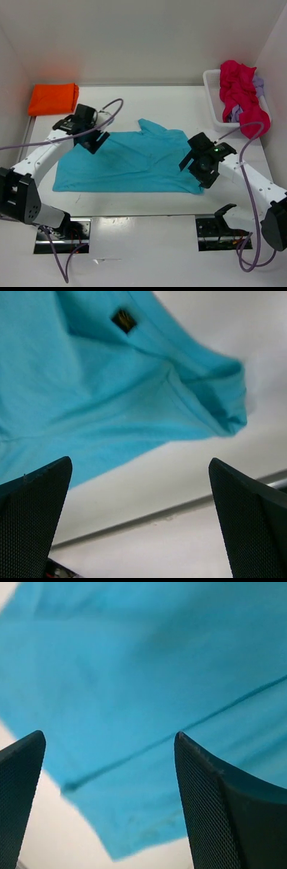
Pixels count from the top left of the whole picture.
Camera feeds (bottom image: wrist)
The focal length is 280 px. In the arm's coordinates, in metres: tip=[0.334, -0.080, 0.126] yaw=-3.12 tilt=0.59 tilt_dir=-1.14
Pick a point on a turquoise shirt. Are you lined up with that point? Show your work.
Turquoise shirt: at (177, 635)
Spot straight below the gripper: (145, 680)
Gap right in the picture ~ 0.025 m
Gap up in the picture ~ 0.040 m
Picture right, in the arm's axes = (cos(yaw), sin(yaw)) = (cos(-3.12), sin(-3.12)) = (-1.000, -0.022)
Picture up, in the arm's axes = (-sin(yaw), cos(yaw)) = (0.022, -1.000)
Move = gap right * picture right + gap up * picture up = 0.025 * (-1.000, -0.022) + 0.040 * (0.022, -1.000) = (-0.024, -0.041) m
New position = tip + move = (0.334, -0.080) + (-0.024, -0.041) = (0.310, -0.121) m
Distance to move = sqrt((-0.024)**2 + (-0.041)**2) = 0.048 m
Lined up (within 0.02 m)? 0.048 >= 0.02, so no
